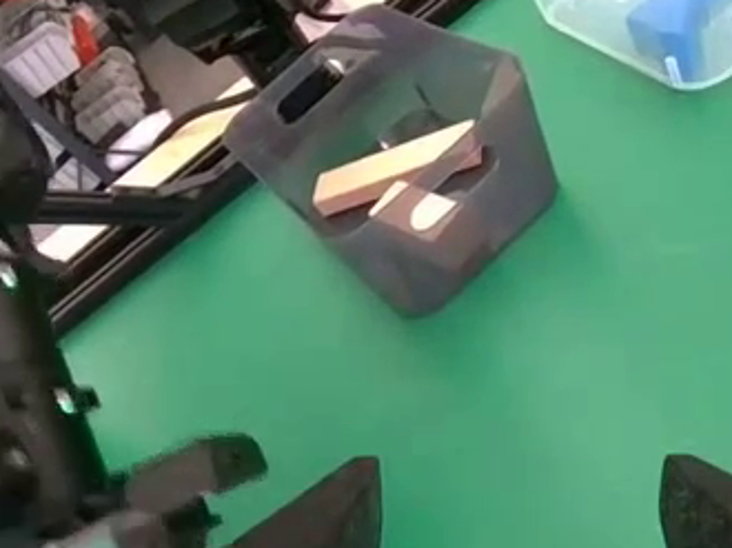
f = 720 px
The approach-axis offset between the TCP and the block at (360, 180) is 38.8 cm.
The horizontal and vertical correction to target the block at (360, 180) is 7.0 cm to the left and 0.0 cm up.
